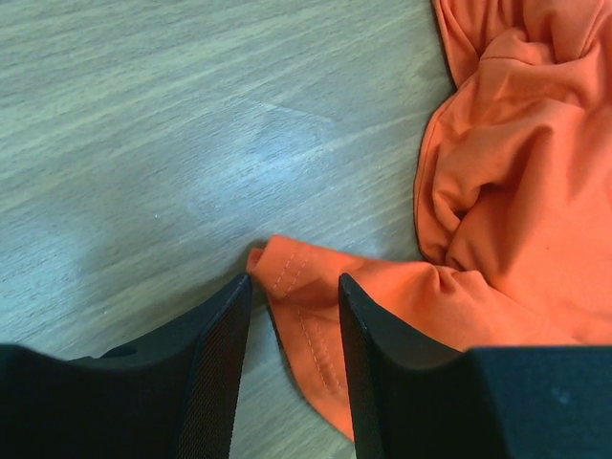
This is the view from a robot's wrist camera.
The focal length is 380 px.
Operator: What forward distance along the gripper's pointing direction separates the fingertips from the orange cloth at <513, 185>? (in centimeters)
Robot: 4.7
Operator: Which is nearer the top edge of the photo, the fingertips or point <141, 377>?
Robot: the fingertips
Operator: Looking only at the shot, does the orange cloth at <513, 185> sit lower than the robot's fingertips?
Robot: no
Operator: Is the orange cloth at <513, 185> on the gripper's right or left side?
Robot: right
